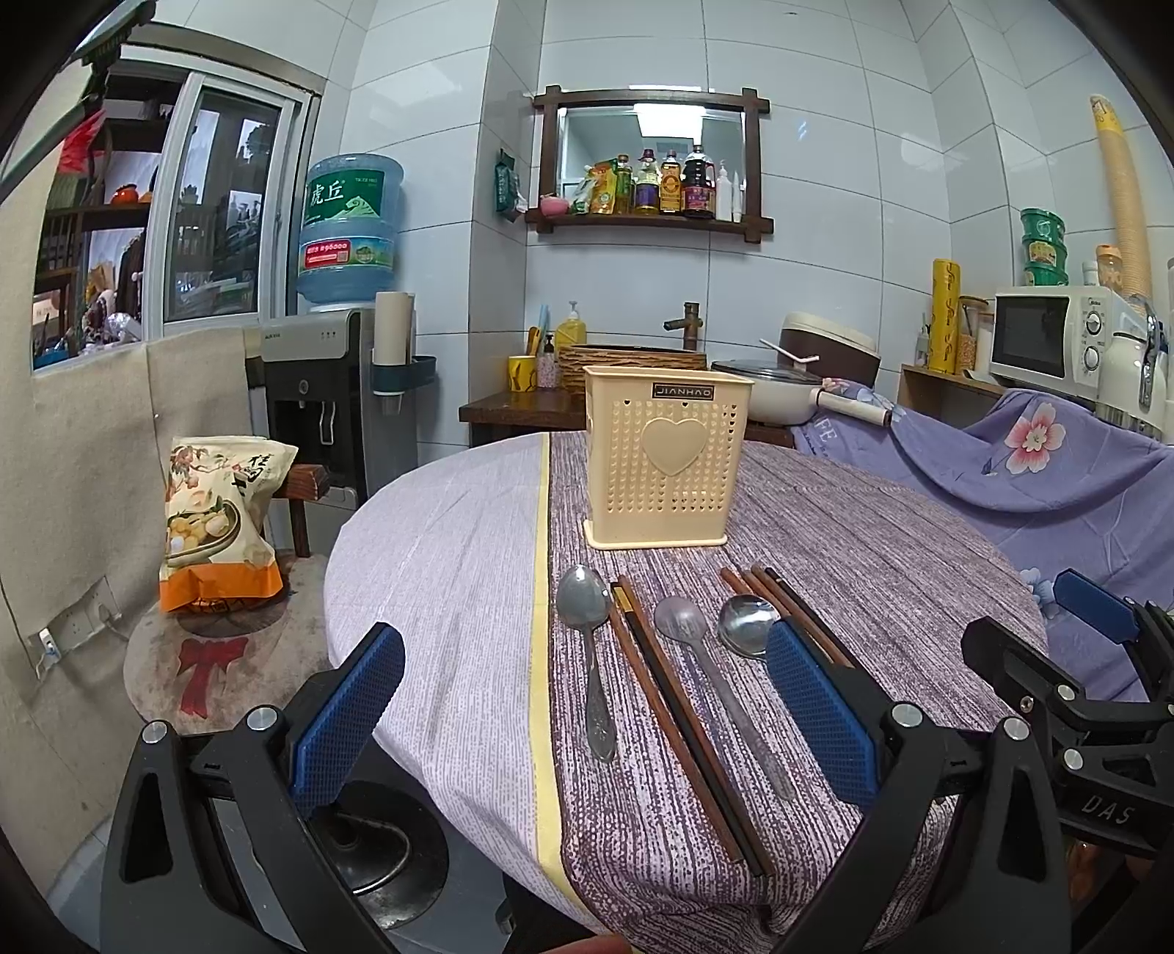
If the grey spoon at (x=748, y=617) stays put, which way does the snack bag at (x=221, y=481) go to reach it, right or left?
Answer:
Right.
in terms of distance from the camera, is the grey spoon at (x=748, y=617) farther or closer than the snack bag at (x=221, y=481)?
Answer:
Closer.
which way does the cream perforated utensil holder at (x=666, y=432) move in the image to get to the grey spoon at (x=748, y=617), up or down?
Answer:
Down.
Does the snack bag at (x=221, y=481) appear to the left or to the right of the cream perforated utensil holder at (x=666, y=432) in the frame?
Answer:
Left.
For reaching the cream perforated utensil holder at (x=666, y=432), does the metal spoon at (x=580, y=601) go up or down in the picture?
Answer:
Up.
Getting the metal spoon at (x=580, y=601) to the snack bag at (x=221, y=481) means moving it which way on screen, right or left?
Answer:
Left.
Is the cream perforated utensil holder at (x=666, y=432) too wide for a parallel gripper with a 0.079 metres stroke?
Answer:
Yes.
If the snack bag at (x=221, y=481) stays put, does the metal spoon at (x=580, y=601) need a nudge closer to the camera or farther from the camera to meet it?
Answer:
Farther.
